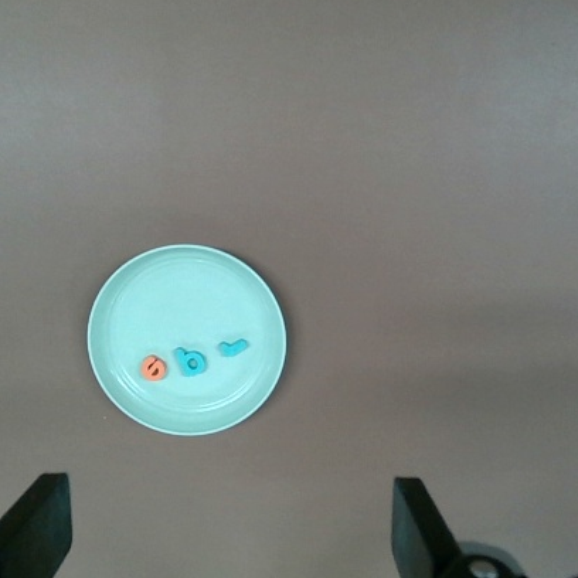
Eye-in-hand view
> Would you say the blue plate is wider than 10 cm? Return a boolean.
true
> At what distance from the camera does the blue plate appear (cm)?
roughly 56.8 cm
